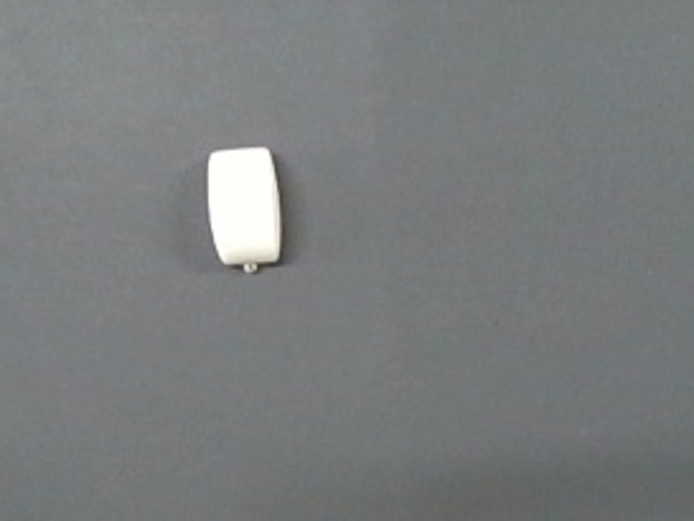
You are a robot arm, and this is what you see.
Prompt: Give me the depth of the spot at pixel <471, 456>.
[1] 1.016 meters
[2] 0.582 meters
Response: 2

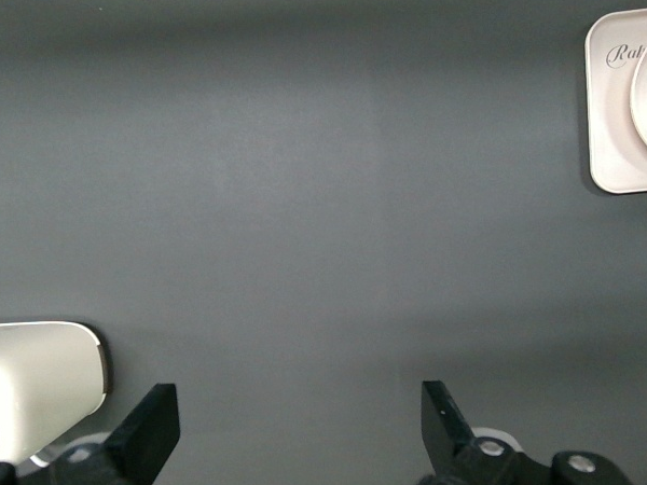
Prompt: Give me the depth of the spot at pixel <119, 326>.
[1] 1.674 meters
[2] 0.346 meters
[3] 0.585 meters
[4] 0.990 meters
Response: 3

